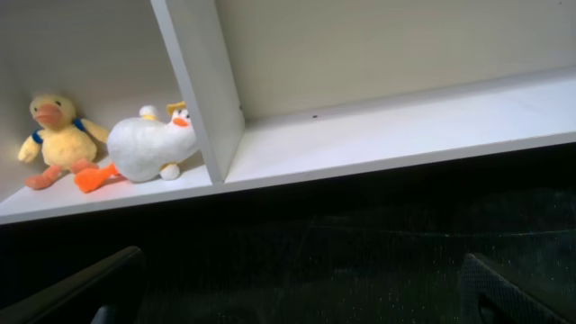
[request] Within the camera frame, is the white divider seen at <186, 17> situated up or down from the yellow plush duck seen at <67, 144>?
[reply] up
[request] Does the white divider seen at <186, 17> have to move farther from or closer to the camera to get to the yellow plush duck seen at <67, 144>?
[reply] farther
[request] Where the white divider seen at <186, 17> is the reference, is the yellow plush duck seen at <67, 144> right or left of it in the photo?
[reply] left
